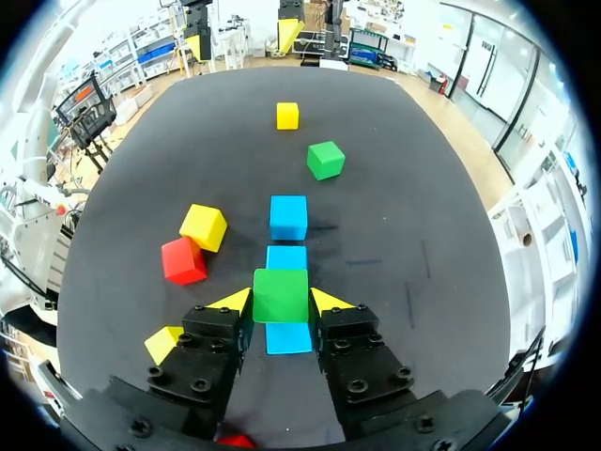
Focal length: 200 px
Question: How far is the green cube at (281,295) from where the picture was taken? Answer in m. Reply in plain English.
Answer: From the viewpoint of this photo, the green cube at (281,295) is 0.101 m away.

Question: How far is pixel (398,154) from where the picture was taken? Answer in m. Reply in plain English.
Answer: From the viewpoint of this photo, pixel (398,154) is 0.251 m away.

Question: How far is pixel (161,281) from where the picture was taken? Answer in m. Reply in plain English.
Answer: From the viewpoint of this photo, pixel (161,281) is 0.161 m away.

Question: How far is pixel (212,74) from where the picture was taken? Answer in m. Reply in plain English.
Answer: From the viewpoint of this photo, pixel (212,74) is 0.423 m away.

